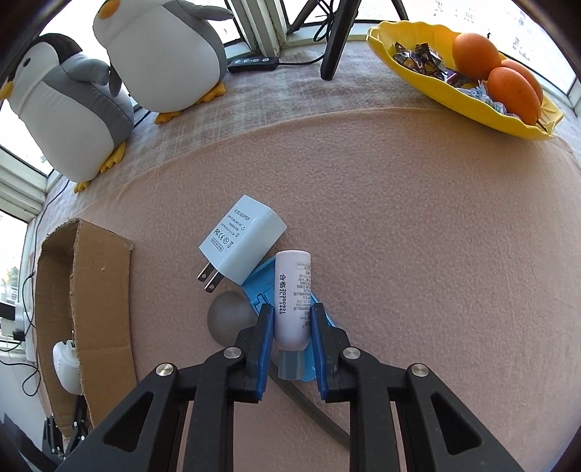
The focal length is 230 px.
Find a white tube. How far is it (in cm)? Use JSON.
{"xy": [291, 264], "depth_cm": 11.3}
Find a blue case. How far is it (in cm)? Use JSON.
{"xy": [259, 284], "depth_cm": 14.3}
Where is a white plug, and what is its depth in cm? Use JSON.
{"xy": [251, 228], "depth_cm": 12.3}
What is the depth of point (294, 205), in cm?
15.4
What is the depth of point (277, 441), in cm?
11.6
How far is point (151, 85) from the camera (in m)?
0.161
